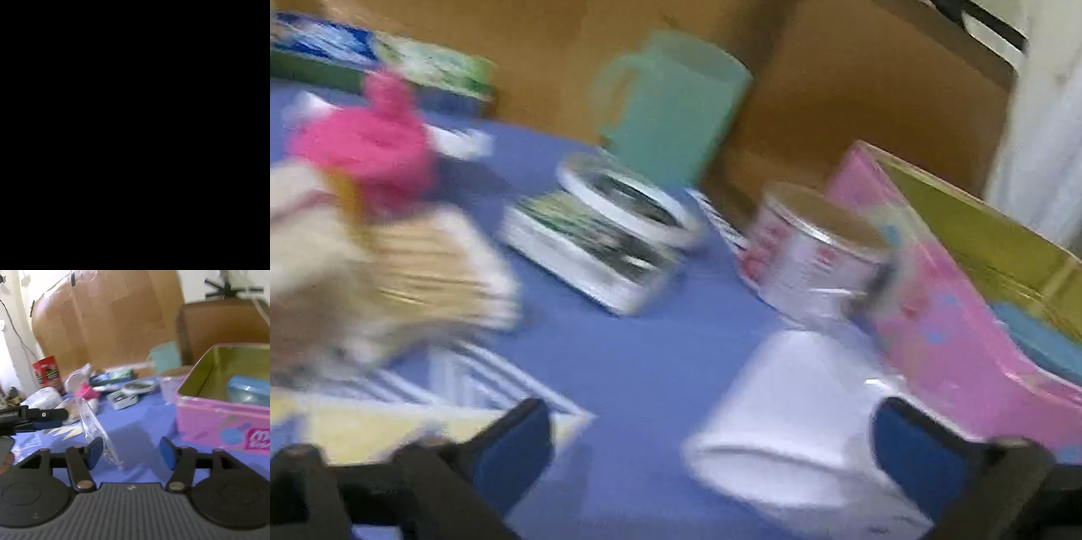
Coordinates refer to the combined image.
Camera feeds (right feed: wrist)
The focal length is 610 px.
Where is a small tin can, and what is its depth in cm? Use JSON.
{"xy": [811, 257], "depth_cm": 32.0}
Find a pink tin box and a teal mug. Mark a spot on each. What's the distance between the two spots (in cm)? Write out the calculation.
Pink tin box: at (1020, 358), depth ≈ 25.0 cm
Teal mug: at (671, 101), depth ≈ 41.9 cm
Offset across the image ≈ 23.1 cm
Depth offset = 41.9 - 25.0 = 16.9 cm
Total distance = √(offset across the image² + depth offset²) = √(23.1² + 16.9²) = 28.6 cm
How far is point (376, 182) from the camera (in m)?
0.203
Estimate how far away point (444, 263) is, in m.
0.201
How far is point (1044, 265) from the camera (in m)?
0.578
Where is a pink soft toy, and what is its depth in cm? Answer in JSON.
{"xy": [370, 143], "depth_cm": 20.6}
